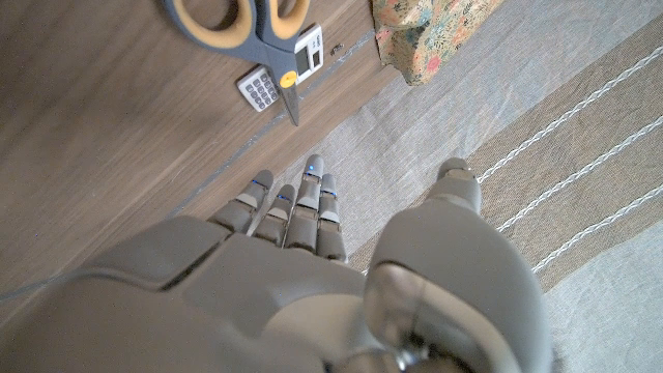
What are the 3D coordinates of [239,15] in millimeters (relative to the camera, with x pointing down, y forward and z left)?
(-98, 136, 57)

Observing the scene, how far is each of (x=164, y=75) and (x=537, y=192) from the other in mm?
657

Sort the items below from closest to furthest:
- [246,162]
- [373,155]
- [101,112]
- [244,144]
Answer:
[101,112] → [244,144] → [246,162] → [373,155]

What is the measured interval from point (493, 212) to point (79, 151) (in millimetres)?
644

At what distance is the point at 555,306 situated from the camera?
0.51 meters

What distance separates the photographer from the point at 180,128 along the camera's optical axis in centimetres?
20.2

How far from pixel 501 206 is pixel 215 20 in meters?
0.59

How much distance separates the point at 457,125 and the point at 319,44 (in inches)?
16.38

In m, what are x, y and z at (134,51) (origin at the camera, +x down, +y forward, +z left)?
(-0.072, 0.125, 0.109)

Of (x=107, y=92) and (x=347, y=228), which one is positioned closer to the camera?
(x=107, y=92)

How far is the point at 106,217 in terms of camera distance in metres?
0.24

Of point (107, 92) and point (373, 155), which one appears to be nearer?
point (107, 92)

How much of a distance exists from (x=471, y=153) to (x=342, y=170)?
295mm

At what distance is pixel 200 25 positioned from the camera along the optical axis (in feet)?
0.45

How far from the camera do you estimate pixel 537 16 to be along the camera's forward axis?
1.570 feet

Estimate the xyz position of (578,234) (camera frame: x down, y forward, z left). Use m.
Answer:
(0.080, 0.497, -0.523)

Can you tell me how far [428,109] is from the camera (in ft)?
1.72

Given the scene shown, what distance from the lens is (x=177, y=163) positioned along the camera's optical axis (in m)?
0.24

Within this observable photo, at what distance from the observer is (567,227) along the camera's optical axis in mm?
499

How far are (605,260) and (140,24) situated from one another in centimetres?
80.2

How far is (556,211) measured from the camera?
50.0 centimetres

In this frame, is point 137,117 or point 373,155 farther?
point 373,155

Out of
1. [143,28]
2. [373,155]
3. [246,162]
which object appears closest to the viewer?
[143,28]
